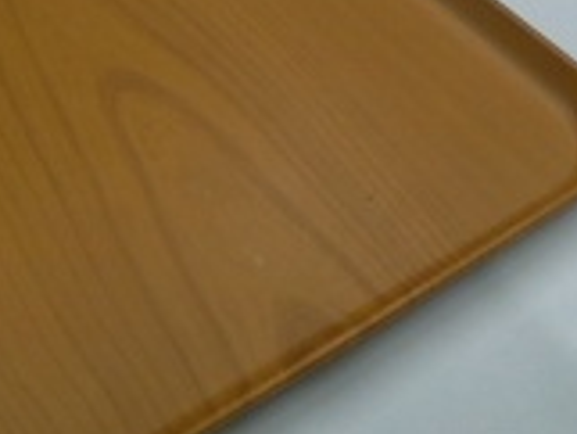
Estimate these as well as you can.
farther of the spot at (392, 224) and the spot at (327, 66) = spot at (327, 66)
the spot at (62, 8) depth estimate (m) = 0.261
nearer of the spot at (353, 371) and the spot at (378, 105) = spot at (353, 371)
